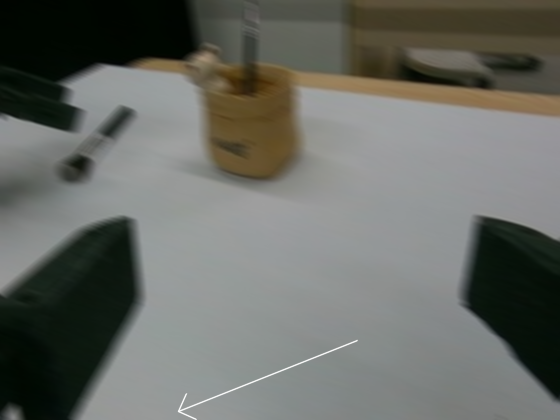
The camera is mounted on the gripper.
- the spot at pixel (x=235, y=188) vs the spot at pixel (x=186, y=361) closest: the spot at pixel (x=186, y=361)
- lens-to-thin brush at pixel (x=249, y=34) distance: 0.33 metres
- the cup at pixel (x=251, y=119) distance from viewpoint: 0.29 metres
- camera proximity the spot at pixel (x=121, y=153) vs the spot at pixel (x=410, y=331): the spot at pixel (x=410, y=331)
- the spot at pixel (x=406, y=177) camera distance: 0.31 metres
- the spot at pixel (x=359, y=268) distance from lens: 0.24 metres
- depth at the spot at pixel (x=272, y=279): 0.24 metres
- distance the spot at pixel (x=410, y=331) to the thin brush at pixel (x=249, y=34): 0.27 metres
